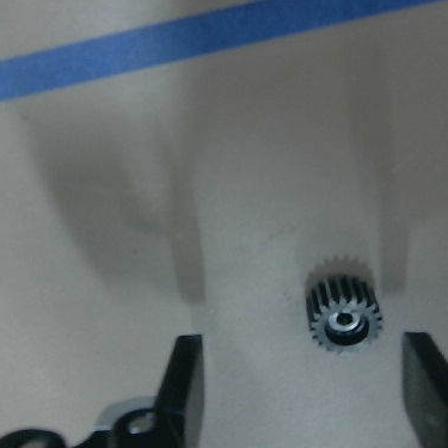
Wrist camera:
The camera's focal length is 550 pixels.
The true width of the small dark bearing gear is 2.0 centimeters.
